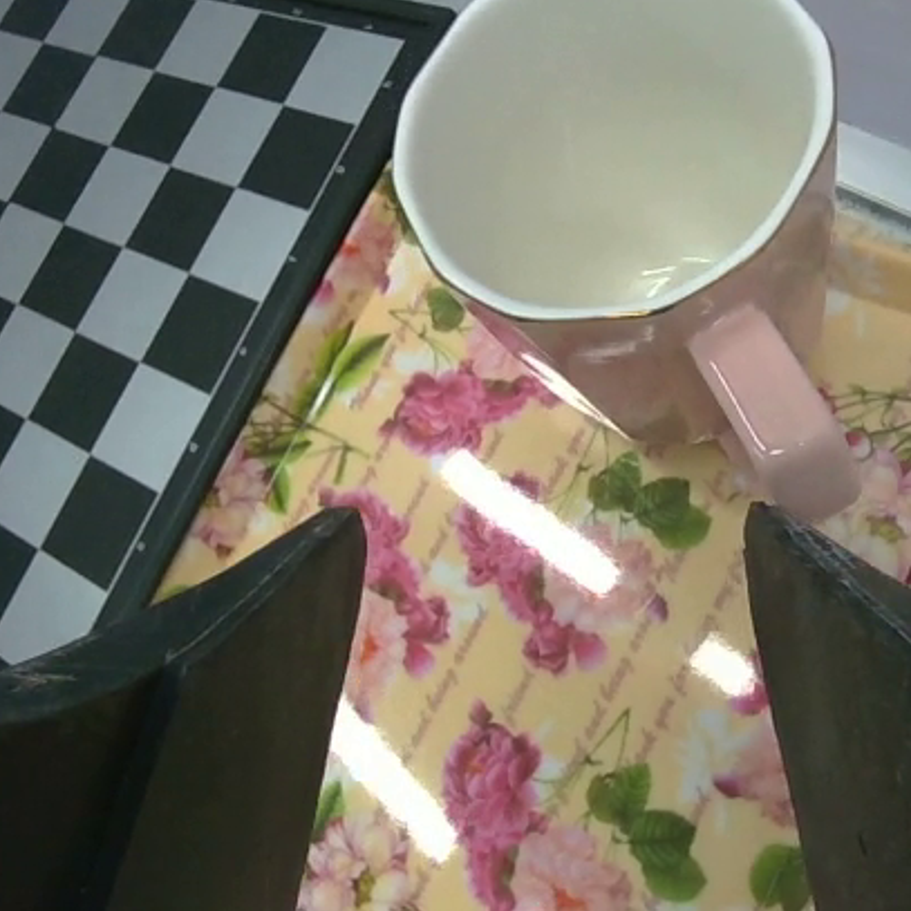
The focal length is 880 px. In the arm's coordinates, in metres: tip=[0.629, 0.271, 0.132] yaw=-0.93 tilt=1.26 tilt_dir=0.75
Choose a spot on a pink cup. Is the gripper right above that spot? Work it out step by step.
Pink cup: at (616, 135)
Going straight down, the gripper lands at: (666, 612)
Gap right in the image ≈ 0.010 m (measured in the arm's xy plane; from this camera angle, the point appears left of the landing spot)
Gap up in the image ≈ 0.091 m
Image right, in the arm's axes = (cos(yaw), sin(yaw)) = (cos(-0.93), sin(-0.93)) = (0.598, -0.802)
Image up, in the arm's axes = (-sin(yaw), cos(yaw)) = (0.802, 0.598)
Move = gap right * image right + gap up * image up = 0.010 * (0.598, -0.802) + 0.091 * (0.802, 0.598) = (0.079, 0.046) m
Goal = tip + move = (0.629, 0.271) + (0.079, 0.046) = (0.708, 0.317) m
Distance to move = sqrt(0.079^2 + 0.046^2) = 0.091 m
Lined up (within 0.02 m)? 0.091 >= 0.02, so no
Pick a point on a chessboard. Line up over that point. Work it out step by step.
Chessboard: at (115, 182)
Going straight down, the gripper lands at: (666, 612)
Gap right in the image ≈ -0.203 m
Gap up in the image ≈ 0.168 m
Image right, in the arm's axes = (cos(yaw), sin(yaw)) = (cos(-0.93), sin(-0.93)) = (0.598, -0.802)
Image up, in the arm's axes = (-sin(yaw), cos(yaw)) = (0.802, 0.598)
Move = gap right * image right + gap up * image up = -0.203 * (0.598, -0.802) + 0.168 * (0.802, 0.598) = (0.013, 0.263) m
Goal = tip + move = (0.629, 0.271) + (0.013, 0.263) = (0.642, 0.534) m
Distance to move = sqrt(0.013^2 + 0.263^2) = 0.263 m
Lined up before moving (within 0.02 m)? 0.263 >= 0.02, so no
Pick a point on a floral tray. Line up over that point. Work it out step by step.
Floral tray: at (556, 768)
Going straight down, the gripper lands at: (666, 612)
Gap right in the image ≈ -0.032 m
Gap up in the image ≈ -0.040 m
Image right, in the arm's axes = (cos(yaw), sin(yaw)) = (cos(-0.93), sin(-0.93)) = (0.598, -0.802)
Image up, in the arm's axes = (-sin(yaw), cos(yaw)) = (0.802, 0.598)
Move = gap right * image right + gap up * image up = -0.032 * (0.598, -0.802) + (-0.040) * (0.802, 0.598) = (-0.051, 0.002) m
Goal = tip + move = (0.629, 0.271) + (-0.051, 0.002) = (0.578, 0.273) m
Distance to move = sqrt((-0.051)^2 + 0.002^2) = 0.051 m
Lined up before moving (within 0.02 m)? 0.051 >= 0.02, so no
